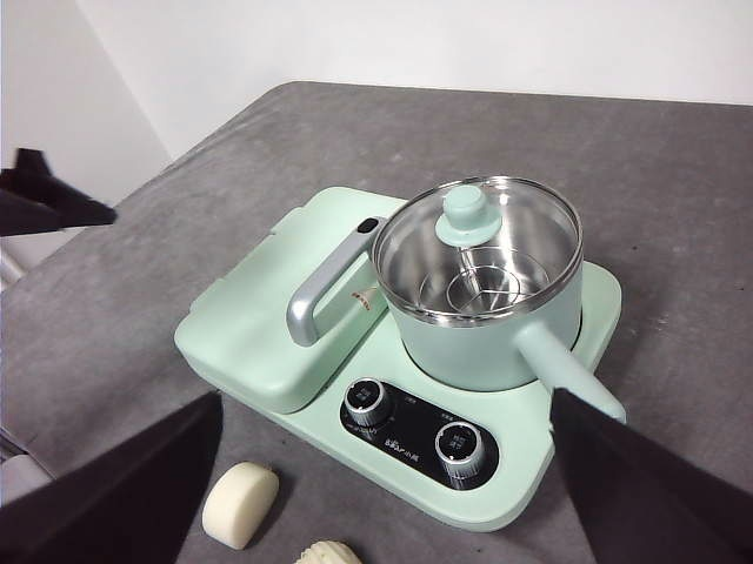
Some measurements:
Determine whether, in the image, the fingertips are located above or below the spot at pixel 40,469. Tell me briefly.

In the image, the fingertips are above the spot at pixel 40,469.

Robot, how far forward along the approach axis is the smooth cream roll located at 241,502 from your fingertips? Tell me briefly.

Still 8.7 in.

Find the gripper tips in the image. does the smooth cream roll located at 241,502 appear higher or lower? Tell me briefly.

The smooth cream roll located at 241,502 is lower in the image.

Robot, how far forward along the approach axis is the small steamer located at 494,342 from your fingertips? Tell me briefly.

Still 8.7 in.

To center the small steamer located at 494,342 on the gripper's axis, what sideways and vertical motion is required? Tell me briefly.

You'd move 2.9 in right and 4.0 in down.

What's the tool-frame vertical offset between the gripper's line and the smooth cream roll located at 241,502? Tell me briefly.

Move 9.5 in down.

